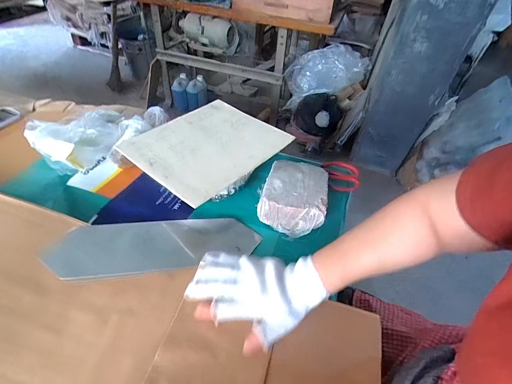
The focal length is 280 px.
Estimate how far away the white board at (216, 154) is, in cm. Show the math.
Edges: (115, 148), (294, 138)
True size ≈ 36.5 cm
Apparent size = √((294 - 115)² + (148 - 138)²) = 179 px
Distance = focal length × true size / apparent size = 280 × 36.5 / 179 = 57.1 cm
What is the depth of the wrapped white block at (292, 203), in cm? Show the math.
Edges: (293, 161), (293, 238)
True size ≈ 14.9 cm
Apparent size = 238 - 161 = 77 px
Distance = focal length × true size / apparent size = 280 × 14.9 / 77 = 54.2 cm
